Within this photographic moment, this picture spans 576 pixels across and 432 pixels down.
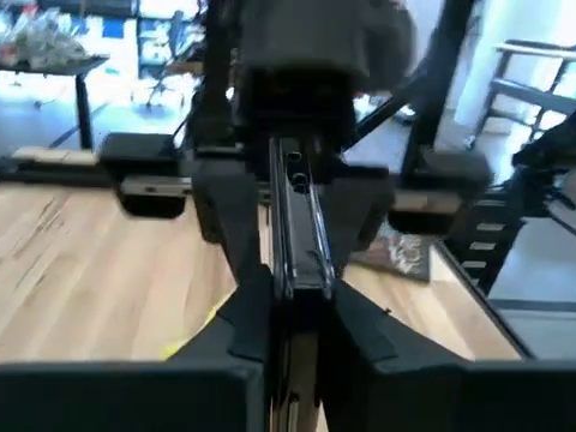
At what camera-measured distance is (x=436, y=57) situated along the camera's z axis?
610mm

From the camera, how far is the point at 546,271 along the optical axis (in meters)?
2.27

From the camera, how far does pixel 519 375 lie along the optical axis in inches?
1.44

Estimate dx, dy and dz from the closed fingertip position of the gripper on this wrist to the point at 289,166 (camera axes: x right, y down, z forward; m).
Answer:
(-0.001, -0.034, 0.002)

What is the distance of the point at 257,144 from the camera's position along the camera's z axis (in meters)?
0.19

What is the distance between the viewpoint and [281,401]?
0.279 feet

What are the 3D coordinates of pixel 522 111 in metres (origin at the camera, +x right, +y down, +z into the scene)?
(2.053, -0.924, 3.578)

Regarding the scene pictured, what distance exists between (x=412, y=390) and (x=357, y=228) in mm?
132

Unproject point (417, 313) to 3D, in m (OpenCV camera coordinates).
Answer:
(0.153, 0.117, 0.475)

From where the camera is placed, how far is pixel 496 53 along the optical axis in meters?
3.97

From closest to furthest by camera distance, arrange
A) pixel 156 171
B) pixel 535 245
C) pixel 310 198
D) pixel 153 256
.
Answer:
1. pixel 310 198
2. pixel 156 171
3. pixel 153 256
4. pixel 535 245

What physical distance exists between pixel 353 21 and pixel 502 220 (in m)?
0.72

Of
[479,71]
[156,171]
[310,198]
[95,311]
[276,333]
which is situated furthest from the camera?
[479,71]

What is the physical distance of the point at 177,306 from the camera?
431 millimetres

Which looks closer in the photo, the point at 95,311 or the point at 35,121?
the point at 95,311

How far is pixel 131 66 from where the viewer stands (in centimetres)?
413.7

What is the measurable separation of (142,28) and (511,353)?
14.839ft

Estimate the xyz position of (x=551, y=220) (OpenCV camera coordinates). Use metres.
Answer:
(1.878, 0.031, 2.922)

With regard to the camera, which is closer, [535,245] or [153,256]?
[153,256]

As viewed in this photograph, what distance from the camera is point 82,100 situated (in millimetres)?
2249

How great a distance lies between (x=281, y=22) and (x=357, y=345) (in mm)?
133

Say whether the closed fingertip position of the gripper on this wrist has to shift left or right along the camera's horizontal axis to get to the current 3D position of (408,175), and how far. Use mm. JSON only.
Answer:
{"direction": "right", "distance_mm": 61}

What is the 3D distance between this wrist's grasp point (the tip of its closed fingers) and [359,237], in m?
0.08

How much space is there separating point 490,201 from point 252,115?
2.272 ft

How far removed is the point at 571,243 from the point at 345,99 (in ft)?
9.97

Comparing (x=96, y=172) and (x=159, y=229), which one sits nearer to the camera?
(x=159, y=229)

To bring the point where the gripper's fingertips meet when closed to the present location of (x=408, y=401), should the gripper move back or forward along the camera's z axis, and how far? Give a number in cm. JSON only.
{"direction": "back", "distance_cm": 5.9}
